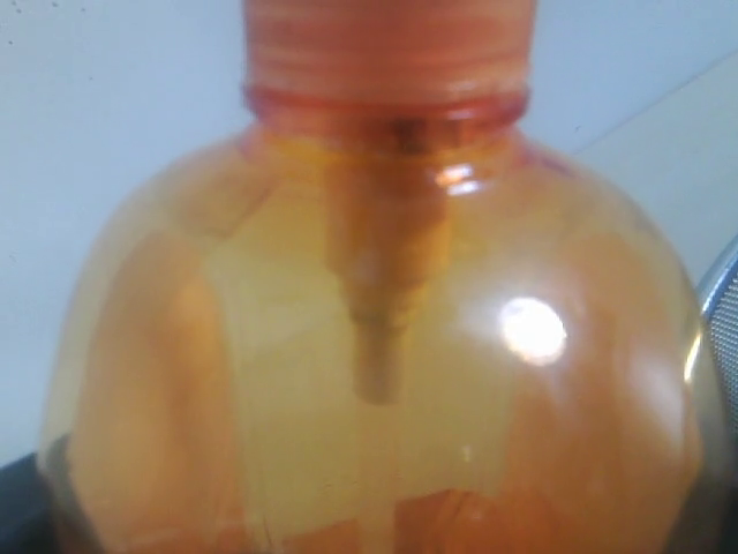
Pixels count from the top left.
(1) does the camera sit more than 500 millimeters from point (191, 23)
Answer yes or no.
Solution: No
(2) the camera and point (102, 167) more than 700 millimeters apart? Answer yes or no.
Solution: No
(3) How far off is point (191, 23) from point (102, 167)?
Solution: Around 113 millimeters
